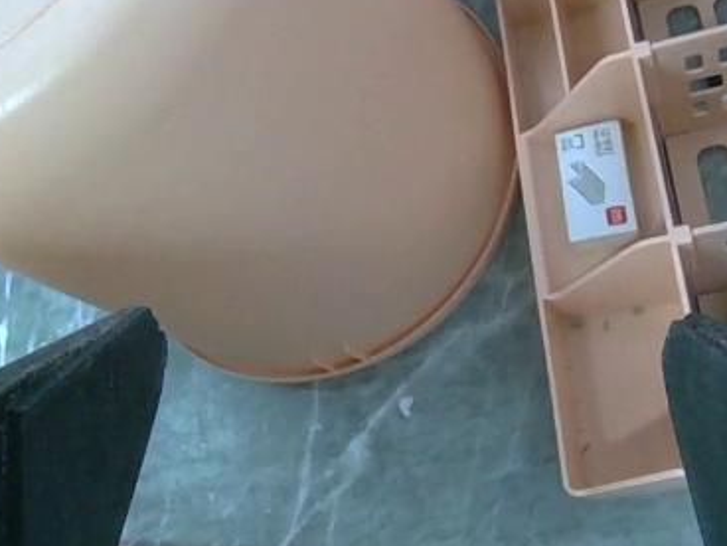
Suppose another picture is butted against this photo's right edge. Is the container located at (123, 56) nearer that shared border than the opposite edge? No
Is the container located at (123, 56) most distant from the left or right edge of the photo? Right
